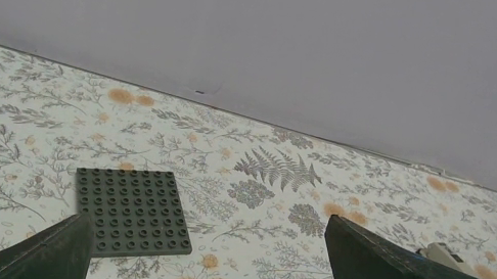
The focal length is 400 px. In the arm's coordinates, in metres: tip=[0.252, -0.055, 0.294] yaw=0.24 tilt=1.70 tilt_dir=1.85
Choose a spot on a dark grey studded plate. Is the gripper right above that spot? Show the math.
Dark grey studded plate: pixel (134, 208)
Going straight down, the gripper lands: below the image
Offset right in the image ≈ -0.009 m
Offset up in the image ≈ 0.235 m
Image right, in the arm's axes = (cos(yaw), sin(yaw)) = (cos(0.24), sin(0.24)) = (0.971, 0.238)
Image up, in the arm's axes = (-sin(yaw), cos(yaw)) = (-0.238, 0.971)
Move = offset right × image right + offset up × image up = -0.009 × (0.971, 0.238) + 0.235 × (-0.238, 0.971) = (-0.065, 0.226) m
New position = tip + move = (0.252, -0.055) + (-0.065, 0.226) = (0.187, 0.171) m
Length of the move = √((-0.065)² + 0.226²) = 0.235 m
Lined up (within 0.02 m)? 0.235 ≥ 0.02, so no
